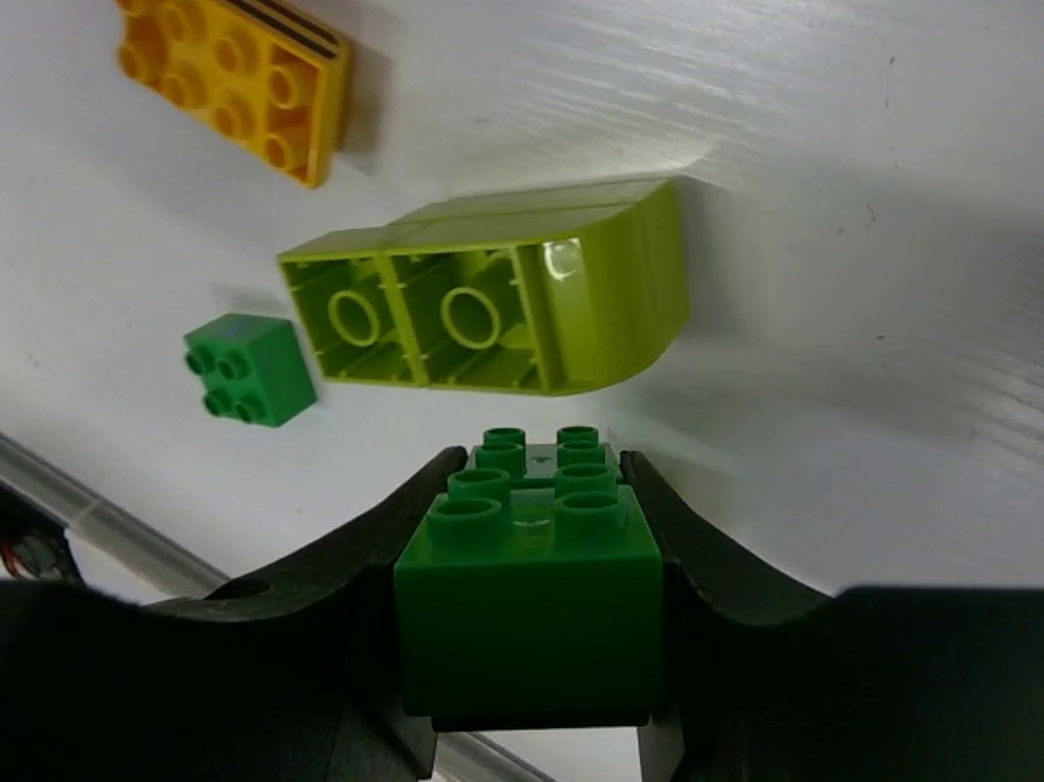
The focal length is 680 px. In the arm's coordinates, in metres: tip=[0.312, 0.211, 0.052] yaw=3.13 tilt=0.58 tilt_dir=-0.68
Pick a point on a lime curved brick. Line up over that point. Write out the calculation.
Lime curved brick: at (541, 292)
Where the gripper would land: (613, 388)
Offset right in the image ≈ 0.003 m
Offset up in the image ≈ 0.042 m
Image right, in the arm's axes = (cos(yaw), sin(yaw)) = (cos(3.13), sin(3.13)) = (-1.000, 0.012)
Image up, in the arm's axes = (-sin(yaw), cos(yaw)) = (-0.012, -1.000)
Move = offset right × image right + offset up × image up = 0.003 × (-1.000, 0.012) + 0.042 × (-0.012, -1.000) = (-0.004, -0.042) m
Goal = tip + move = (0.312, 0.211) + (-0.004, -0.042) = (0.308, 0.169) m
Distance to move = √((-0.004)² + (-0.042)²) = 0.042 m
Already lined up (within 0.02 m)? 0.042 ≥ 0.02, so no
